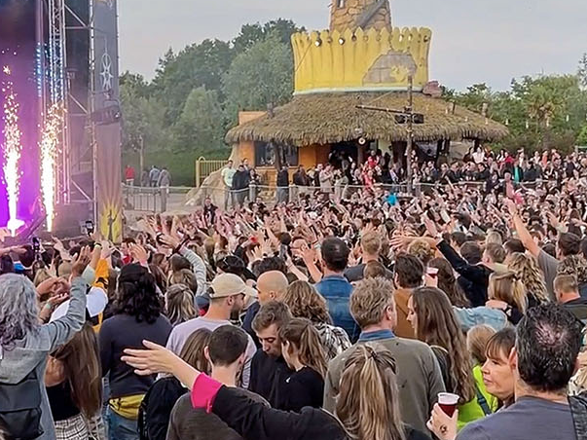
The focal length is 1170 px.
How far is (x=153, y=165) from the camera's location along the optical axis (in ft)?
171

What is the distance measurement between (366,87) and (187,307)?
3404 cm

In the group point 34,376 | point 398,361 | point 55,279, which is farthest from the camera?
point 55,279

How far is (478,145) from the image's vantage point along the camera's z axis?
3576 cm

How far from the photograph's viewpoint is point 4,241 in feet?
62.4

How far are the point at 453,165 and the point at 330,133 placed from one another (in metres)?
5.67

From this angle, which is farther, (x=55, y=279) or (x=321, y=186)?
(x=321, y=186)

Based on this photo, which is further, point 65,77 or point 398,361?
point 65,77

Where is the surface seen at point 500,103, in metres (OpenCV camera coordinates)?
(8.00, -4.49, 45.02)

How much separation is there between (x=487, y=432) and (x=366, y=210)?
1590cm

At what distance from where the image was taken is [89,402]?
19.1 ft

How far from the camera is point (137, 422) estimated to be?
576cm

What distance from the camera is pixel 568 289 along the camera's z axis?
601 cm

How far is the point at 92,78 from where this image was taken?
21193mm

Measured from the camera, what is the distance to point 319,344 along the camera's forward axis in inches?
176

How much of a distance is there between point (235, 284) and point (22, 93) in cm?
1623

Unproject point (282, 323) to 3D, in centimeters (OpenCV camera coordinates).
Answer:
(-4, 40, 451)

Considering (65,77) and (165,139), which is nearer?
(65,77)

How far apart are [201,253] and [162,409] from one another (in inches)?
251

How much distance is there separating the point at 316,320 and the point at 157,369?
1.64 m

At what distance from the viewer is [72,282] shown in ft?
18.8

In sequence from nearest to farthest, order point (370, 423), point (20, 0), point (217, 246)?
point (370, 423) < point (217, 246) < point (20, 0)

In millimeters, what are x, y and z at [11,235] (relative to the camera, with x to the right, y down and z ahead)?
(-4755, 263, 20237)
